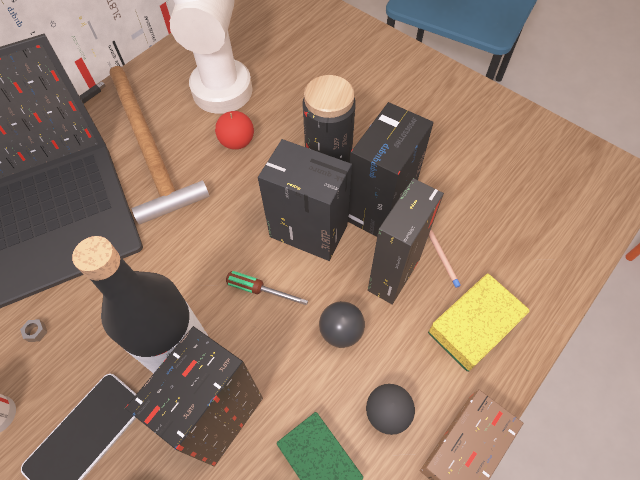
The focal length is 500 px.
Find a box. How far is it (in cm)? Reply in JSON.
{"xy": [385, 164], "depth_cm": 59.3}
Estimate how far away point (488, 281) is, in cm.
65.7
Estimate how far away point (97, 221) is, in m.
0.735
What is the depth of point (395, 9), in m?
1.682
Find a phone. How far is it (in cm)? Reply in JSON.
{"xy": [83, 434], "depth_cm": 59.7}
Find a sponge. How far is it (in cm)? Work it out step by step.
Position in the image: (477, 322)
Endpoints: (446, 351), (507, 290)
Span in the image = √((507 - 446)² + (351 - 290)²) = 86 px
Real span ≈ 11.3 cm
Depth = focal length · real span / span in the image = 500 · 11.3 / 86 = 65.7 cm
